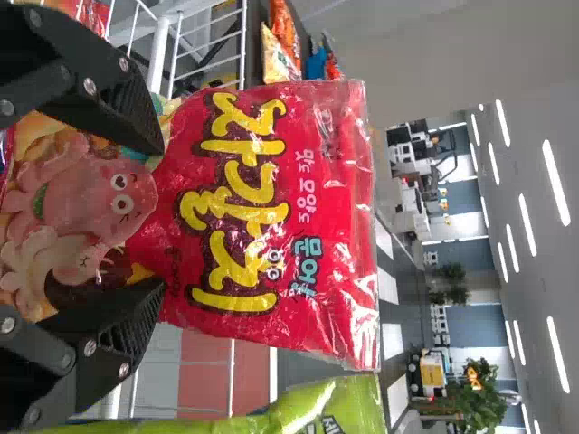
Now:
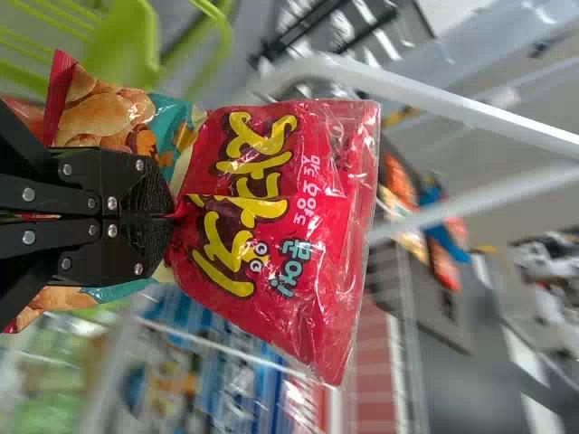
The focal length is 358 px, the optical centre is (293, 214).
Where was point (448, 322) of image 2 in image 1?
hidden
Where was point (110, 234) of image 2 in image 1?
moved
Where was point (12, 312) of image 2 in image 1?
on the gripper
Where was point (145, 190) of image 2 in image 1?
moved
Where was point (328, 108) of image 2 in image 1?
moved
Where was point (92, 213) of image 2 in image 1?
moved
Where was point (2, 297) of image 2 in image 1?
on the gripper
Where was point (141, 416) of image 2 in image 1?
out of view
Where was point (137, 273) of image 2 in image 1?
on the gripper
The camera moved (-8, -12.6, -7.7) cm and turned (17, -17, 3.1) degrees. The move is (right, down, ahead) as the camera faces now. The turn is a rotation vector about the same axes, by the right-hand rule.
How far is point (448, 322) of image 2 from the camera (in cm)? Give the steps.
Match in image 1: hidden, so can't triangulate
Depth ≈ 127.4 cm
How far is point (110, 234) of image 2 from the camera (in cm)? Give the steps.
Match in image 1: it moved, so can't triangulate
Depth ≈ 13.5 cm
